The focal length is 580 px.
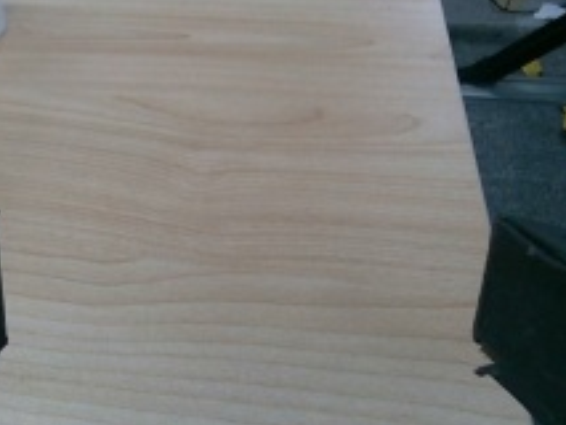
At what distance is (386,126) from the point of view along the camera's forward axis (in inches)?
10.60

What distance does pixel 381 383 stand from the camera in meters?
0.18

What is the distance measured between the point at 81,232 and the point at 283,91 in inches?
4.81

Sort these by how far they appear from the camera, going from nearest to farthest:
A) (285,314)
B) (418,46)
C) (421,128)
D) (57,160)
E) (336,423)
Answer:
(336,423), (285,314), (57,160), (421,128), (418,46)

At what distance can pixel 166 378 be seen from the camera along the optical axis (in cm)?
18.1

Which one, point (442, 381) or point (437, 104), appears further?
point (437, 104)

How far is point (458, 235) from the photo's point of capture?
0.748ft

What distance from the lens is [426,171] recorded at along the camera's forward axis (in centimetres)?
25.1

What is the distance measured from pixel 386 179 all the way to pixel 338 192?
2.2cm

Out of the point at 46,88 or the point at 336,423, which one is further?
the point at 46,88

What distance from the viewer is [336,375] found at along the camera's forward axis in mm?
186

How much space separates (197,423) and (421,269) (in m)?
0.10

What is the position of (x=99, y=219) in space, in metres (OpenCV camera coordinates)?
(-0.073, 0.003, 0.223)

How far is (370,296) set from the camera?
0.680ft

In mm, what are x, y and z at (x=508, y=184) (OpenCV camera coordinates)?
(383, -49, 1074)

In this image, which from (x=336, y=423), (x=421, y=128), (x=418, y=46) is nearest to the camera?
(x=336, y=423)

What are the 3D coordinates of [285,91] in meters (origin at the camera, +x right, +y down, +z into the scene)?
(0.000, -0.059, 0.284)

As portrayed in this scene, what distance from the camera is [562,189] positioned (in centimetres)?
106.9

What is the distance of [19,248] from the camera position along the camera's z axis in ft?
0.69

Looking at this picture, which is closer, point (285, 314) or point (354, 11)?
point (285, 314)

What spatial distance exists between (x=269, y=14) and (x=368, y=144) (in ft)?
0.39

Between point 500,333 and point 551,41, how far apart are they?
4.006 ft

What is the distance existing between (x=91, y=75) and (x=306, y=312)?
17.3 centimetres
